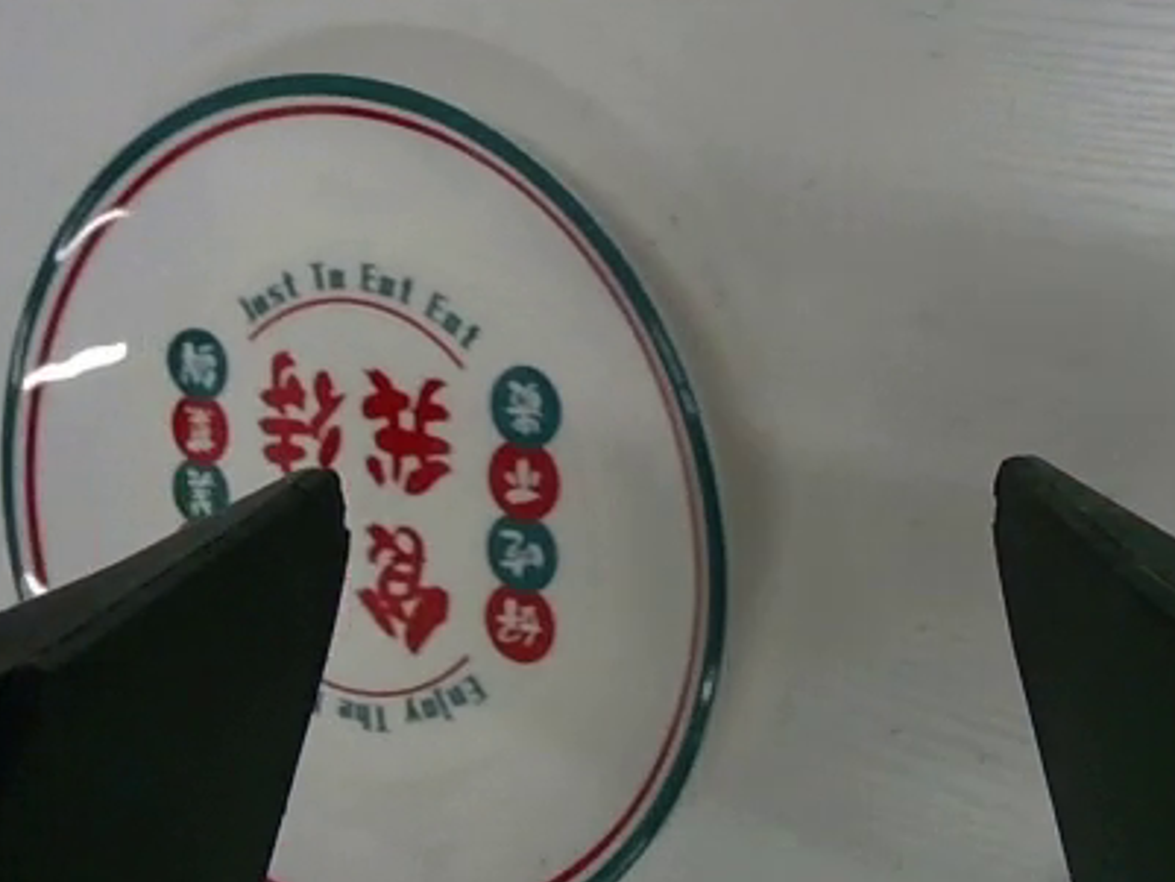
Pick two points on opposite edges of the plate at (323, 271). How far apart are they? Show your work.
Real size ≈ 20.3 cm
Edges: (126, 151), (636, 856)
Size in pixels = √((636 − 126)² + (856 − 151)²) = 870 px
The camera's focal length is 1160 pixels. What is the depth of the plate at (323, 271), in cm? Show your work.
Distance = focal length × real size / size in pixels = 1160 × 20.3 / 870 = 27.1 cm
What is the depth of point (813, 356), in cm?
23.2
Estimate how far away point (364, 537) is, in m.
0.28
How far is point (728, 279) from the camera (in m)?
0.24
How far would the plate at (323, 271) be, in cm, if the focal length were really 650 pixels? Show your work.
Distance = focal length × real size / size in pixels = 650 × 20.3 / 870 = 15.2 cm
